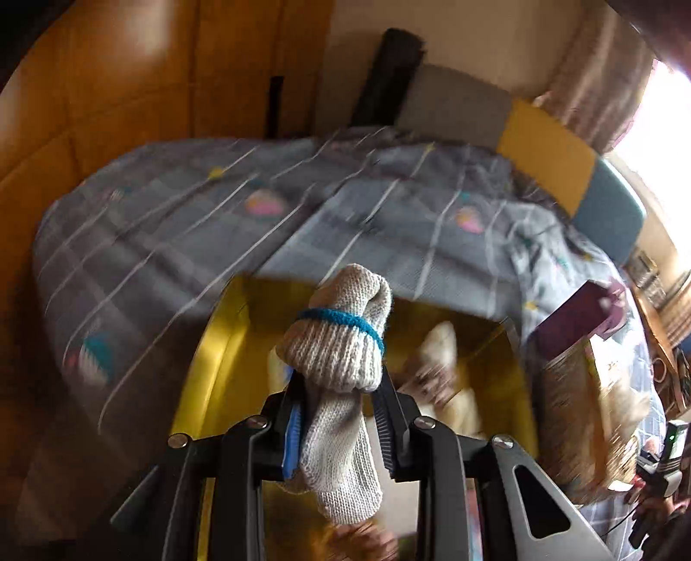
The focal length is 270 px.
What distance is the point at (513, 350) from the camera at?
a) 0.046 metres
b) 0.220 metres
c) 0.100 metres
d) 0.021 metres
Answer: b
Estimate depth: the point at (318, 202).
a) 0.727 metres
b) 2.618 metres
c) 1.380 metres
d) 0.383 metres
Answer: d
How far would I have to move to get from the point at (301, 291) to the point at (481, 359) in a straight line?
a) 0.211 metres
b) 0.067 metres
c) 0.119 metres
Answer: a
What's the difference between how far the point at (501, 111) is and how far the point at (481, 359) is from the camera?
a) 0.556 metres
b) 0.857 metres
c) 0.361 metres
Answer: c
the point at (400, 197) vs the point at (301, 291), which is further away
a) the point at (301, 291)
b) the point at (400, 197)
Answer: b
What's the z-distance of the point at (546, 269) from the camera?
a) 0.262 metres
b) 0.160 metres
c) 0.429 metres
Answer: c
